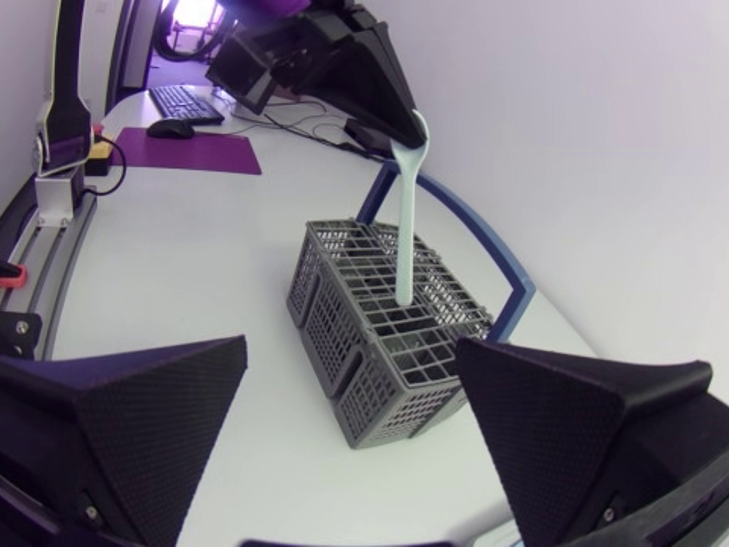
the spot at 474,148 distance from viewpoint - 90.7 cm
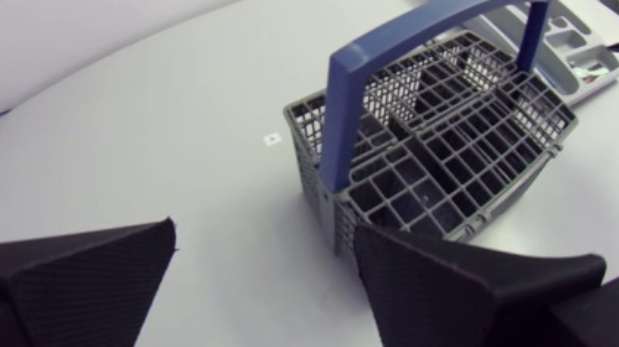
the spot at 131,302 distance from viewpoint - 7.3 cm
